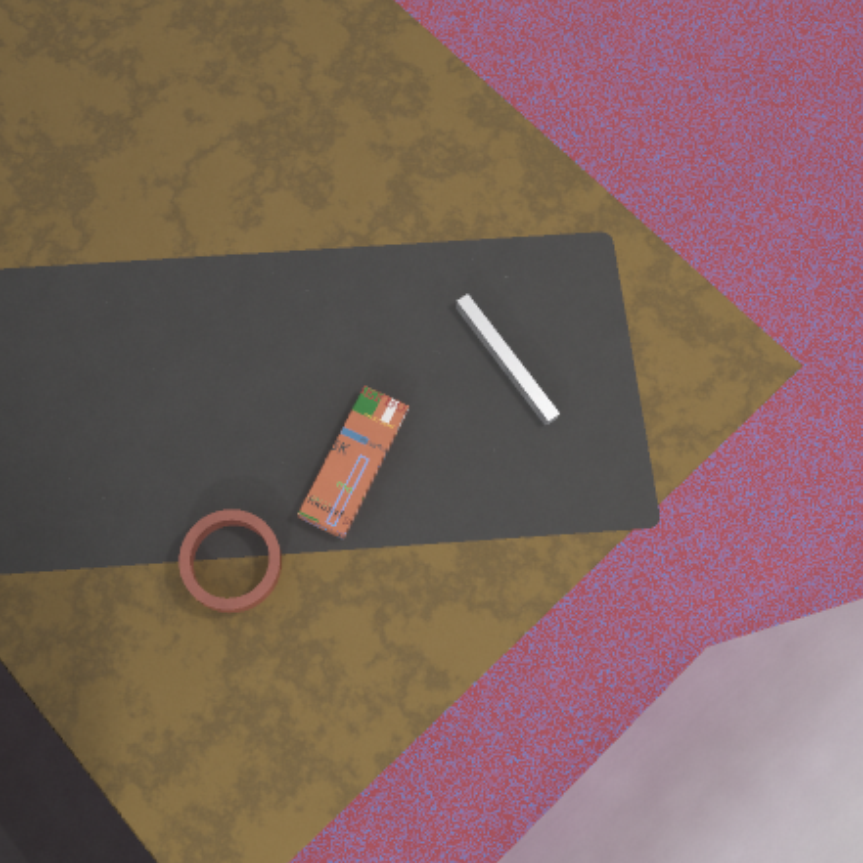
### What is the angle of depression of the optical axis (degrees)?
71

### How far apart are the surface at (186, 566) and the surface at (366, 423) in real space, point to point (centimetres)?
22.6

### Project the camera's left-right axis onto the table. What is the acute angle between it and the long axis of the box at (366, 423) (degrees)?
65

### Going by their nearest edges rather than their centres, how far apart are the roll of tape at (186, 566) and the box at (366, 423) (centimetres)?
3.0

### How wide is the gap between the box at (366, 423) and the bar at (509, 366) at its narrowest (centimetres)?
10.9

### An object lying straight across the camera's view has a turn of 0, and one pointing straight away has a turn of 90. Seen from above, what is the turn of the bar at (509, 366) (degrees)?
55

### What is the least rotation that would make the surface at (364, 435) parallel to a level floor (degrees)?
0

